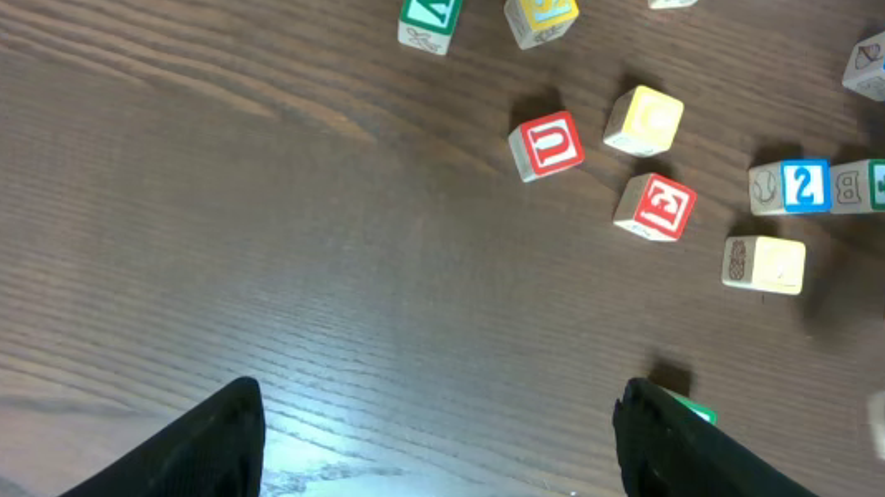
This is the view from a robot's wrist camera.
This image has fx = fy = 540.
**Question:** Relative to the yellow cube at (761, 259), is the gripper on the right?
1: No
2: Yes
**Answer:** 1

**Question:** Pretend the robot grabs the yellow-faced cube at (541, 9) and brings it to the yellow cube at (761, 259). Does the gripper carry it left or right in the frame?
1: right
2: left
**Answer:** 1

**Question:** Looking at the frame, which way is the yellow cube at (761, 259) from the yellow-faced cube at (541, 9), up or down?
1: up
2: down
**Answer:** 2

